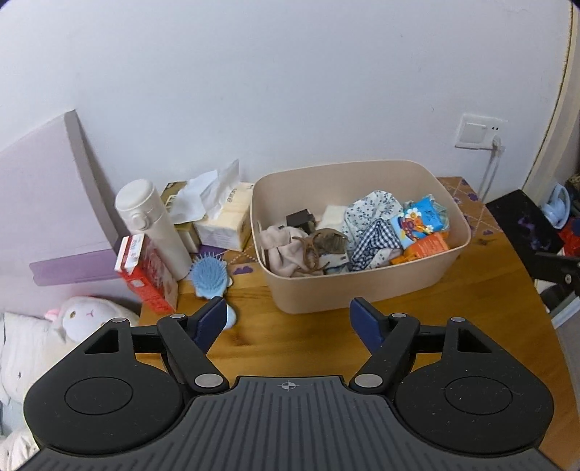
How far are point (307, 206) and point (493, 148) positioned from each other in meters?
0.536

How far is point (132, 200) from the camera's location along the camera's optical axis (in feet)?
1.017

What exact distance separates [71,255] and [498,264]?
0.925m

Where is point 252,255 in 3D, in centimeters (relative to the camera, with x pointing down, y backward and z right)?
(3.3, -46.7, -6.2)

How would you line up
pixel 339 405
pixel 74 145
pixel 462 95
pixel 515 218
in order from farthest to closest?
pixel 515 218 > pixel 462 95 > pixel 74 145 > pixel 339 405

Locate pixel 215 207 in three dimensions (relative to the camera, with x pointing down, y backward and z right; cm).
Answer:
(-4.9, -43.7, -12.1)

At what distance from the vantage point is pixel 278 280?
29.6cm

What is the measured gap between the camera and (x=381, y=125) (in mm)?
484

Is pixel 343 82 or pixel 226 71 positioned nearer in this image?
pixel 226 71

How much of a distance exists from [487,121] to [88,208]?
89.6 cm

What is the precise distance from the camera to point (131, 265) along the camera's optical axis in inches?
11.85

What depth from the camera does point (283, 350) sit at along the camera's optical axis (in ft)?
1.163

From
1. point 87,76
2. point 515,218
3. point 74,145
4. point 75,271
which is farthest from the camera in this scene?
point 515,218

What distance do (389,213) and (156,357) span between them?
1.341ft

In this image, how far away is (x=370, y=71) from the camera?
0.399 m

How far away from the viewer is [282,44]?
1.157ft

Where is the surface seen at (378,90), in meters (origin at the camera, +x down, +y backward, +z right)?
(-0.271, -0.426, 0.168)

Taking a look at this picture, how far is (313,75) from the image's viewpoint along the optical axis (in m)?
0.400

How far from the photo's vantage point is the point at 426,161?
55.8 centimetres

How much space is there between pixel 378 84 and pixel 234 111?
267mm

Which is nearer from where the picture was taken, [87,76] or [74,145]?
[87,76]

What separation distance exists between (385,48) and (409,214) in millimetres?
299

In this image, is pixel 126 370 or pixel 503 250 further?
pixel 503 250
